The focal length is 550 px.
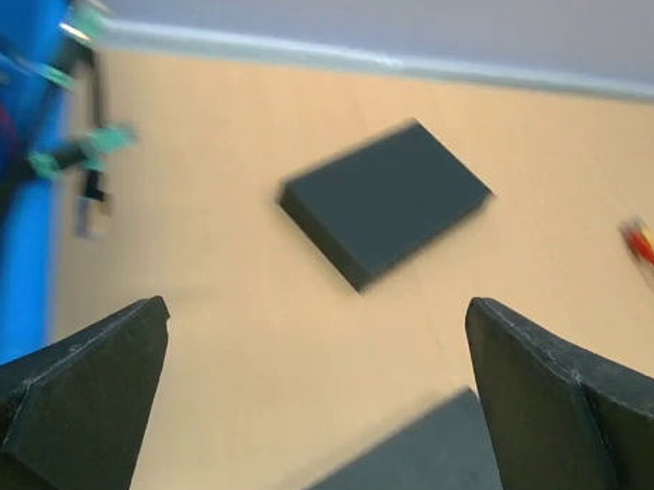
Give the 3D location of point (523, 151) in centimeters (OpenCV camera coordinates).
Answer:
(20.1, -9.6, 55.9)

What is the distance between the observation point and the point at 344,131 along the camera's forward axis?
50.3 cm

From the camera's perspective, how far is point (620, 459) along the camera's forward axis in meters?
0.070

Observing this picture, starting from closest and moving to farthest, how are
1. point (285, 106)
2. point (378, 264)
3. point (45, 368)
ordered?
point (45, 368) < point (378, 264) < point (285, 106)

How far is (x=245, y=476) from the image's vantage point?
12.15 inches

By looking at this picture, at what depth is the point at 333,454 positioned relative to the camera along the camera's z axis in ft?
1.079

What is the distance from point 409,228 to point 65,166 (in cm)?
25.4

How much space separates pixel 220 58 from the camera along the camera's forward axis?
51.7 centimetres

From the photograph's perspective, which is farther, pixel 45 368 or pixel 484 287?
pixel 484 287

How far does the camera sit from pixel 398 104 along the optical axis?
547mm

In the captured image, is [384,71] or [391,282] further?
[384,71]

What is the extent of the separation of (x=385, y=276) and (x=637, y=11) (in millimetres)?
466

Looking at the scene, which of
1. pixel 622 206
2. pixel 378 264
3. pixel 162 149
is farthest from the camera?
pixel 622 206

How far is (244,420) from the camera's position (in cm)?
32.7

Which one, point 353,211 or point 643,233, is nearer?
point 353,211

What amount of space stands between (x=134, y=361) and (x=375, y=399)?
9.88 inches

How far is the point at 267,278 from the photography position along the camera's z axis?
389 mm

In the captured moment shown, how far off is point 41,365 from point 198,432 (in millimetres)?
235

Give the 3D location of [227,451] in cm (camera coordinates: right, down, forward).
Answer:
(-5.7, 11.8, 31.4)

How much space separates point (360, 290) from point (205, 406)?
136 mm

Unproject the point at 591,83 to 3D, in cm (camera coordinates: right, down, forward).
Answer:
(33.3, -20.3, 68.5)

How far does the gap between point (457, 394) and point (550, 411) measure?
267 millimetres

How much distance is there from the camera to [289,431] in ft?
1.082
